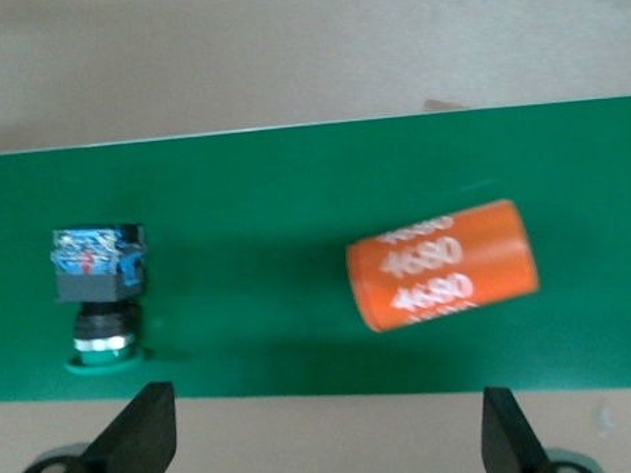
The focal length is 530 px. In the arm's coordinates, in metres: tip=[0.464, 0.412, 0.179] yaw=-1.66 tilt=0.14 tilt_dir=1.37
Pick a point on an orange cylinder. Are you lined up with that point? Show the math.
Orange cylinder: at (440, 263)
Where the gripper would land: (387, 271)
Error right in the image ≈ 0.033 m
Error up in the image ≈ 0.032 m
Image right, in the arm's axes = (cos(yaw), sin(yaw)) = (cos(-1.66), sin(-1.66)) = (-0.089, -0.996)
Image up, in the arm's axes = (-sin(yaw), cos(yaw)) = (0.996, -0.089)
Move = error right × image right + error up × image up = 0.033 × (-0.089, -0.996) + 0.032 × (0.996, -0.089) = (0.029, -0.036) m
Target = tip + move = (0.464, 0.412) + (0.029, -0.036) = (0.493, 0.376) m
Length of the move = √(0.029² + (-0.036)²) = 0.046 m
Lined up (within 0.02 m)? 0.046 ≥ 0.02, so no
